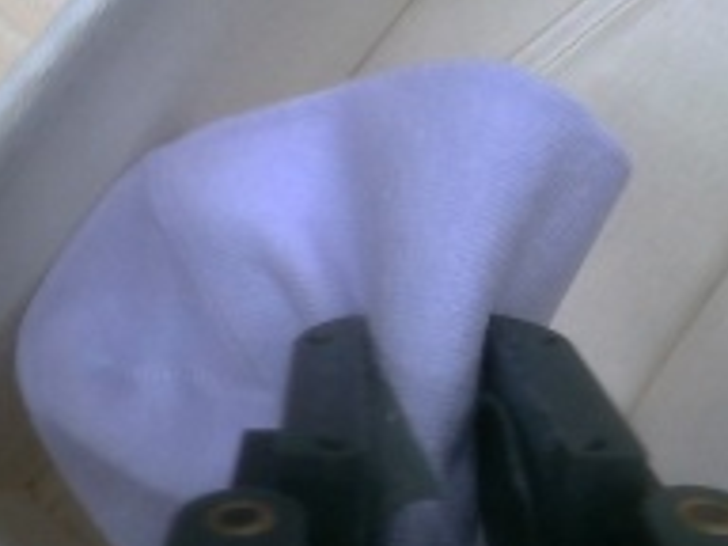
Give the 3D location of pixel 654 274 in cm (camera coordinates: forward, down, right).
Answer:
(19.4, 0.1, 6.7)

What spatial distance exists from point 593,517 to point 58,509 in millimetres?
137

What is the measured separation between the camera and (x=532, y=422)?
8.3 cm

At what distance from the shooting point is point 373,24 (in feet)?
0.647

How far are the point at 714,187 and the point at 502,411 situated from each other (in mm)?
133

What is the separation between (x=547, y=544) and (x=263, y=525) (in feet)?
0.090

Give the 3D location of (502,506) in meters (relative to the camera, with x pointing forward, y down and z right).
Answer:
(0.086, 0.025, 0.015)

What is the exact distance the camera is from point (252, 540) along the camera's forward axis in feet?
0.211

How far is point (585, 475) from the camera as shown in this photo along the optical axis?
0.243 feet

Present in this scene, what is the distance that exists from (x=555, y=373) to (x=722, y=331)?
0.390ft

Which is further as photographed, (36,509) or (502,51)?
(502,51)

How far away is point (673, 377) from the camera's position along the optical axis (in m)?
0.189

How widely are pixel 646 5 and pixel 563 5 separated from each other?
0.067 ft

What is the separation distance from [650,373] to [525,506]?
12.0 cm

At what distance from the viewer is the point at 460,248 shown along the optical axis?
95 mm

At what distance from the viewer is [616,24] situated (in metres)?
0.204

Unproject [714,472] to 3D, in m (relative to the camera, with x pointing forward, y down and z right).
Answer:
(0.184, 0.045, 0.079)

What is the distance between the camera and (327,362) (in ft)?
0.303

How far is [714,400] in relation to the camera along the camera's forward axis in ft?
0.619
